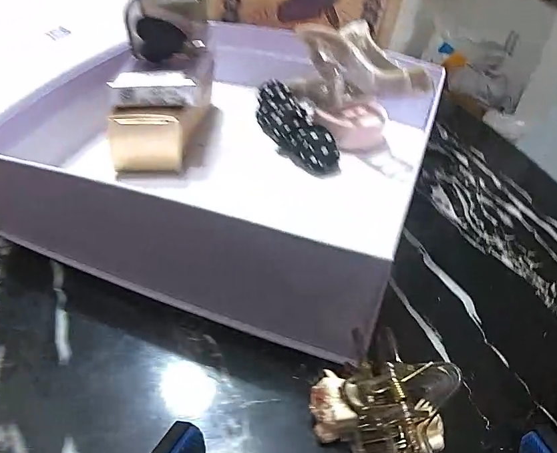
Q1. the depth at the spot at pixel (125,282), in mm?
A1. approximately 176 mm

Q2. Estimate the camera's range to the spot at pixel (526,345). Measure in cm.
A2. approximately 16.1 cm

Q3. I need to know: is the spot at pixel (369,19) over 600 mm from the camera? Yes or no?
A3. no

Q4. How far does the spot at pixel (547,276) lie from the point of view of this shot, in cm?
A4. approximately 19.7 cm

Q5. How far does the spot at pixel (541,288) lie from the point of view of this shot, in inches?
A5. approximately 7.5 in

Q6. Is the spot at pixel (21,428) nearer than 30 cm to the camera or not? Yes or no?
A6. yes

